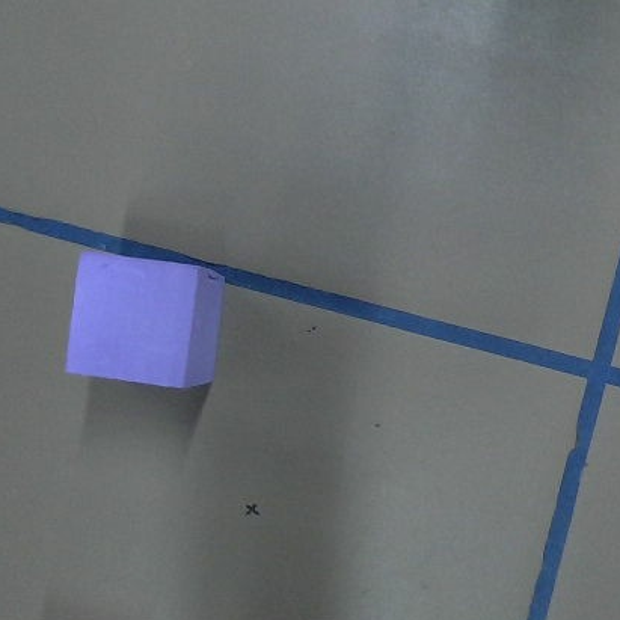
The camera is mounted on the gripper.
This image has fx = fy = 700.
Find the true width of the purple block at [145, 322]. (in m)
0.077 meters
